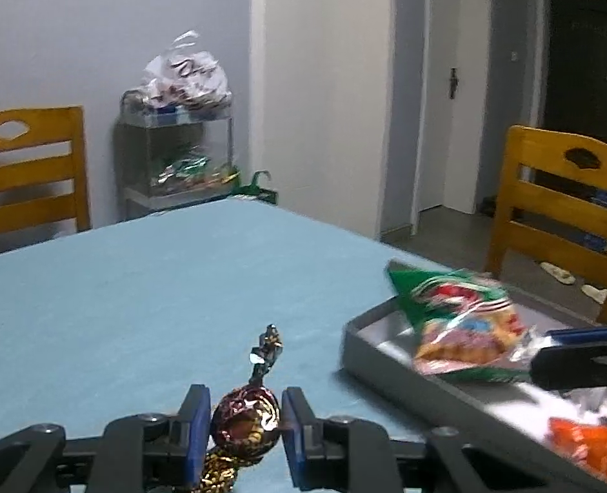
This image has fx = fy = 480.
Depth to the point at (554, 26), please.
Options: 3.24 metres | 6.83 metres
3.24 metres
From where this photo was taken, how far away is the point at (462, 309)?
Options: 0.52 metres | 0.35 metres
0.35 metres
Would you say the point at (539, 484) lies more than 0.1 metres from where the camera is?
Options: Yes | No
No
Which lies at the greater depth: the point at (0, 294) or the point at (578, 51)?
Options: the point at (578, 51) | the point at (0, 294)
the point at (578, 51)
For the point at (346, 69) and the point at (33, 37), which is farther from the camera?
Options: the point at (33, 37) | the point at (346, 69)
the point at (346, 69)
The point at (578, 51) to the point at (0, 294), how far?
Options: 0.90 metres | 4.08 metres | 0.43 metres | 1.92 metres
4.08 metres
